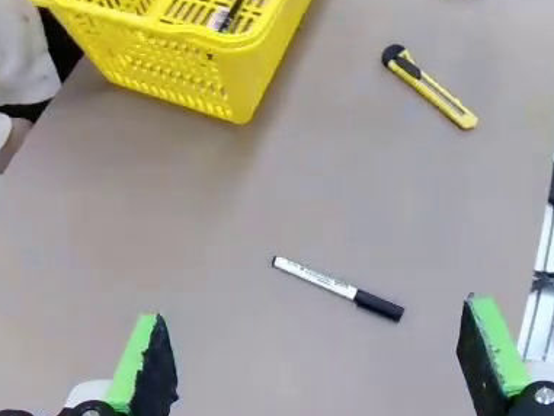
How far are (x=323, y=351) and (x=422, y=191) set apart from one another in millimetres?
202

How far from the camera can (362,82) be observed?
0.610 meters

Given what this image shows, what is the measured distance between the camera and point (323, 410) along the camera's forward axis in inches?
18.40

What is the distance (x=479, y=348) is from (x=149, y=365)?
8.0cm

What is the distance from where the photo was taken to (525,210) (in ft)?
1.777

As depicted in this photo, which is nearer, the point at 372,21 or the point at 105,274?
the point at 105,274

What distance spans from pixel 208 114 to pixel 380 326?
0.301 meters

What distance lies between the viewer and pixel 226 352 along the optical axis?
491 mm

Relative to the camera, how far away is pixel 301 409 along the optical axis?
46.8 centimetres

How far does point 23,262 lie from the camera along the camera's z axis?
52.5 cm

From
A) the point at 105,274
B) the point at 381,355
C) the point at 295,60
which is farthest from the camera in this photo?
the point at 295,60

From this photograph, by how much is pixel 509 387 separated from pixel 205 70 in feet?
1.382

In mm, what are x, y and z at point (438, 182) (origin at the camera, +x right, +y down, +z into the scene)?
(176, -26, 557)

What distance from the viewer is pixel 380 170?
22.21 inches

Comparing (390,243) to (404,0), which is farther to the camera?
(404,0)

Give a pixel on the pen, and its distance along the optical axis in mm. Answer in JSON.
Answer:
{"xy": [229, 15], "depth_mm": 640}

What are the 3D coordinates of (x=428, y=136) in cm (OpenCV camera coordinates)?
(17.3, -8.1, 57.9)

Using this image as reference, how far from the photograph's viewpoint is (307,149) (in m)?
0.574
